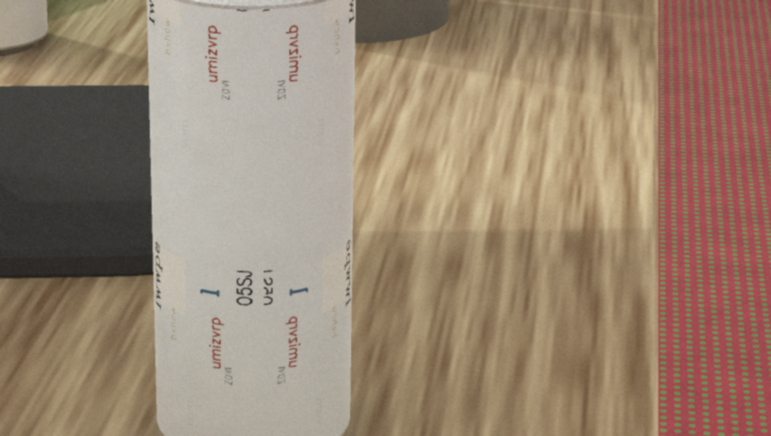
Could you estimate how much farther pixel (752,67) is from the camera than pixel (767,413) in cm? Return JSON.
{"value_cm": 119.2}
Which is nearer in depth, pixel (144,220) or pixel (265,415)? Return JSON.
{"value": "pixel (265,415)"}
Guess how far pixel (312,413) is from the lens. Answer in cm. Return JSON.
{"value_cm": 57.5}
